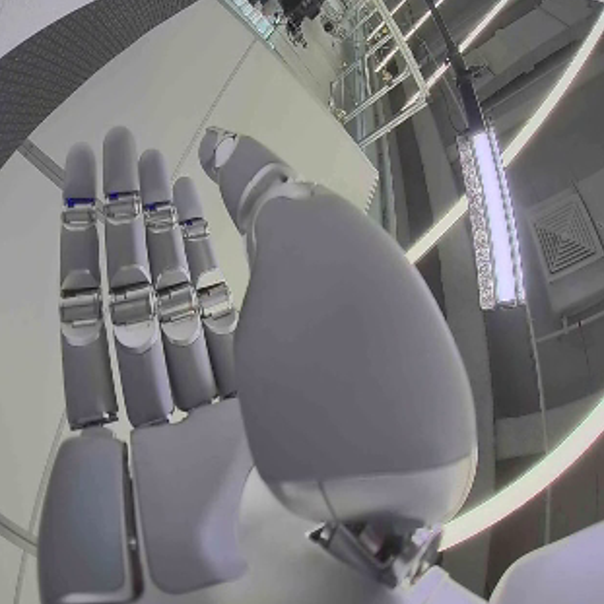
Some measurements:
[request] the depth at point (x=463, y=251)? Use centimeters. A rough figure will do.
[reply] 246 centimeters
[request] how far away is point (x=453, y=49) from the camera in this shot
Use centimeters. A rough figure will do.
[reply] 56 centimeters
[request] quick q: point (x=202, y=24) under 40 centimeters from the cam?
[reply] No
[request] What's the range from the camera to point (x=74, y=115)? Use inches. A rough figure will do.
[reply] 31 inches
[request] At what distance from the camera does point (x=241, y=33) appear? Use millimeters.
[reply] 1128 millimeters
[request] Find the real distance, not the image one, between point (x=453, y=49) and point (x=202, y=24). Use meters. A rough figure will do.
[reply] 1.25 meters
